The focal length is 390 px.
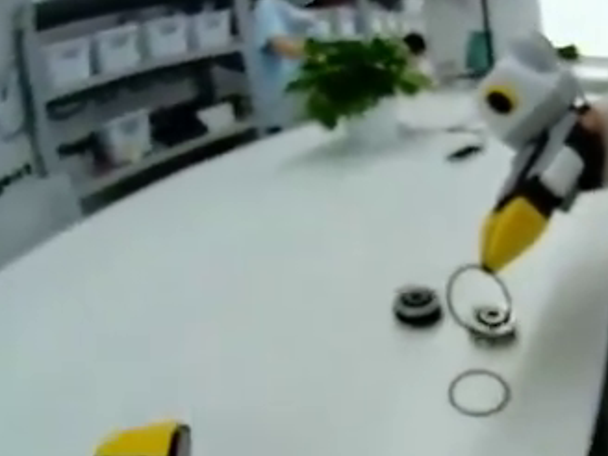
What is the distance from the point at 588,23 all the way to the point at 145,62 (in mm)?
4878

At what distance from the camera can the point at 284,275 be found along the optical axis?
1.548 ft

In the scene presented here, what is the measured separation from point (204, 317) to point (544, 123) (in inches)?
15.02

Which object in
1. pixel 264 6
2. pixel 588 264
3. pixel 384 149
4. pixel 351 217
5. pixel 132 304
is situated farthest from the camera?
pixel 264 6

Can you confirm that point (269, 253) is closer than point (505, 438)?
No

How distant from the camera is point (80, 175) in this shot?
2.40 metres

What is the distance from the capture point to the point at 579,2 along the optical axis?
347.2 cm

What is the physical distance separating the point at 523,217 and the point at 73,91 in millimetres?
2250

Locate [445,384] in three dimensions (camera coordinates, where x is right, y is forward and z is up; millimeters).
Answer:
(100, 259, -116)

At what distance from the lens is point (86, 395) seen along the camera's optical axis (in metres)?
0.33

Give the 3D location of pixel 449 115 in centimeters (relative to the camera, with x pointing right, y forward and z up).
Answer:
(47.6, 122.6, 38.5)

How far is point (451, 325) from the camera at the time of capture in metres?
0.32

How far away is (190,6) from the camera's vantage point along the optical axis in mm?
2563

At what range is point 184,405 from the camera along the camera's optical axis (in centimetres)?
30.3

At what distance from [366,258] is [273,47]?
154.7cm

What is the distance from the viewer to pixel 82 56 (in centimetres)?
179.7

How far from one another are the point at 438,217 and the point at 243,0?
2439 mm

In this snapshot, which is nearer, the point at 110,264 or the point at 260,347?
the point at 260,347

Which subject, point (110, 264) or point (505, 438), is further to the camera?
point (110, 264)

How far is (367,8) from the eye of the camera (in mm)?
3355

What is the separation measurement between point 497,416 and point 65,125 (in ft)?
9.26

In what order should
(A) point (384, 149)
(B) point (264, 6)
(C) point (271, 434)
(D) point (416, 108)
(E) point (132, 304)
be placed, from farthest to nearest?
1. (B) point (264, 6)
2. (D) point (416, 108)
3. (A) point (384, 149)
4. (E) point (132, 304)
5. (C) point (271, 434)

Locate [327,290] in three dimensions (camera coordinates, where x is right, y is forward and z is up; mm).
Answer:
(24, 419, -66)
